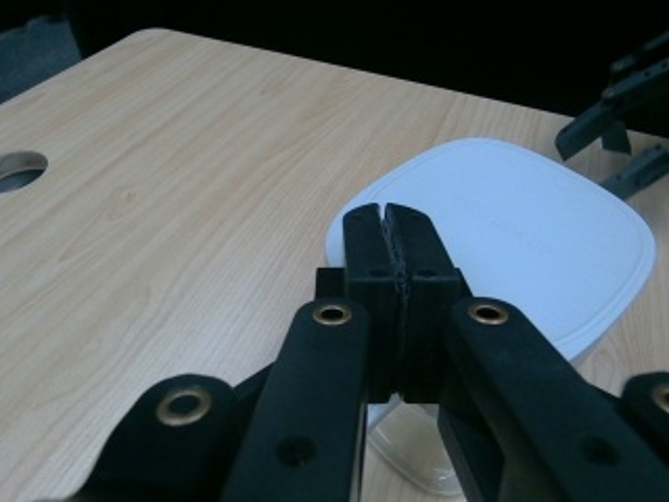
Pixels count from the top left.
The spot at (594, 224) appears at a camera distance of 0.117 meters.
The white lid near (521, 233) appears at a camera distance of 0.118 meters.
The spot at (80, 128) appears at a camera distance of 0.366 meters.
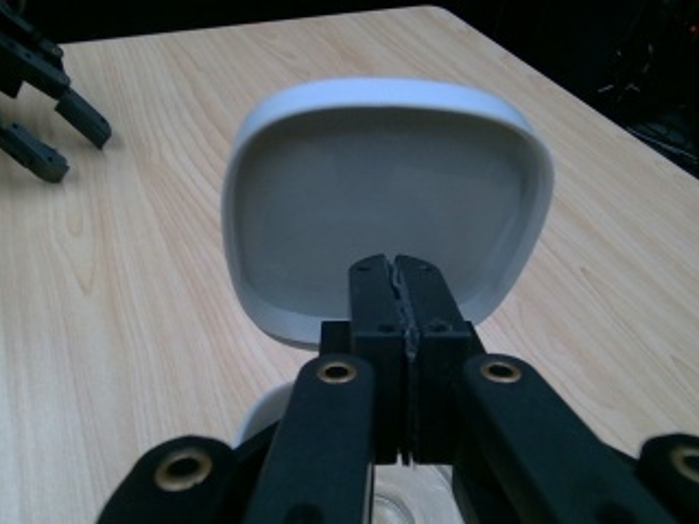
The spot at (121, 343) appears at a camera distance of 0.250 meters.
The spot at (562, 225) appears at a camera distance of 0.350 meters.
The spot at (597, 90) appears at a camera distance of 1.614 meters.
